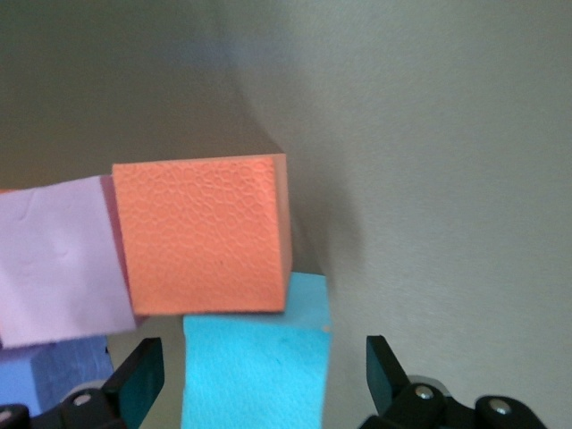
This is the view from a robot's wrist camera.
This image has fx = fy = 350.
Which is nearer to us in this shot, the orange block located at column 201, row 234 or the purple block located at column 54, row 370?
The orange block.

Depth to the pale pink block located at column 54, row 259, please. Answer in centimetres.
Approximately 13.7 centimetres.

Is the gap between the camera and the spot at column 519, row 336 smaller than 8 centimetres?
No.

Depth estimate for the spot at column 138, row 145, please. Answer in centimetres.
Approximately 18.9 centimetres.

